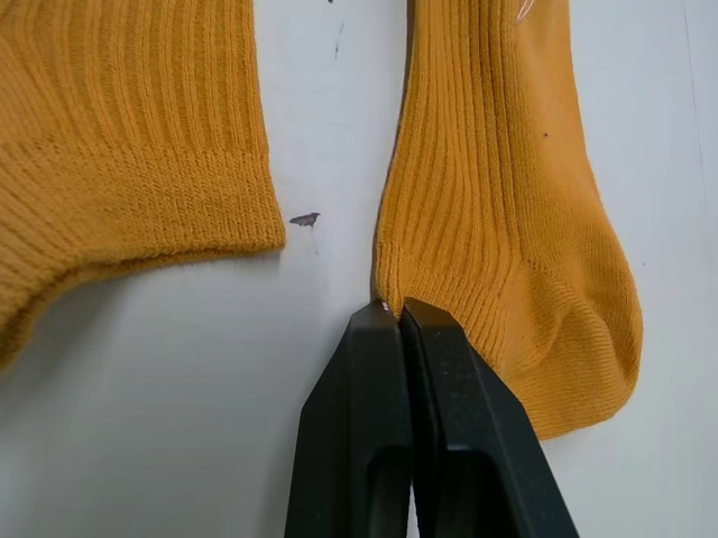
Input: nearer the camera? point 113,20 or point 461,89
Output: point 113,20
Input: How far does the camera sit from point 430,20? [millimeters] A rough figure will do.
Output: 119
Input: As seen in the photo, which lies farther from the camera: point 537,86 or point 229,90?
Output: point 537,86
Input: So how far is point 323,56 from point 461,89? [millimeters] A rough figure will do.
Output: 41
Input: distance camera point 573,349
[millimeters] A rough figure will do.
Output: 117
